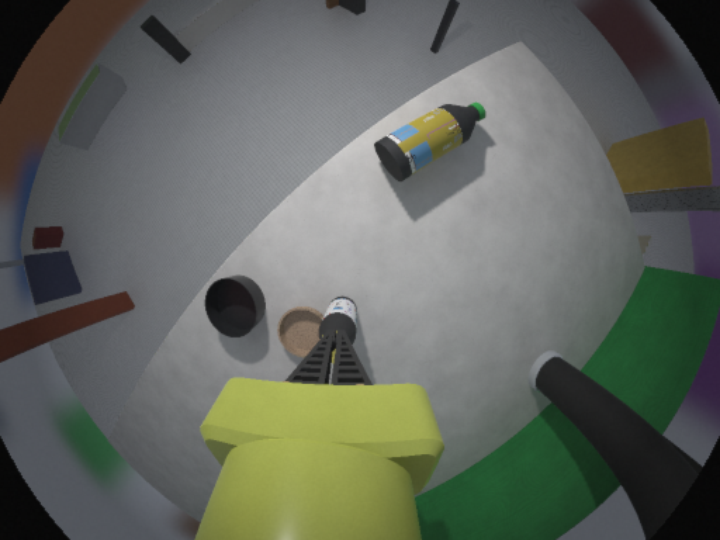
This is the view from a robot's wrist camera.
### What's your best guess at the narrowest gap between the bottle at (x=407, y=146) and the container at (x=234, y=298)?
approx. 25.9 cm

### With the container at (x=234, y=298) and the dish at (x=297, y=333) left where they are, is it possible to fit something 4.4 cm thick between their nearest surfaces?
no

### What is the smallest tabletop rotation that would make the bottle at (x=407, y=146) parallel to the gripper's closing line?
approx. 35°

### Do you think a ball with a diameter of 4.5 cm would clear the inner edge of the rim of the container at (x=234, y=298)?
yes

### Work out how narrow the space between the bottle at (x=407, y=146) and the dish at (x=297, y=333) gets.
approx. 21.8 cm

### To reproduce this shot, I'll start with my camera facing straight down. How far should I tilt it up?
approx. 7°

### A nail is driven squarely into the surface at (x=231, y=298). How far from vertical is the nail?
approx. 0°

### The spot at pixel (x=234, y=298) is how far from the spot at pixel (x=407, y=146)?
approx. 33.7 cm

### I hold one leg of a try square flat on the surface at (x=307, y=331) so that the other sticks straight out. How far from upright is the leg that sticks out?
approx. 0°

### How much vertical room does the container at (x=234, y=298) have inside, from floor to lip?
approx. 3.5 cm

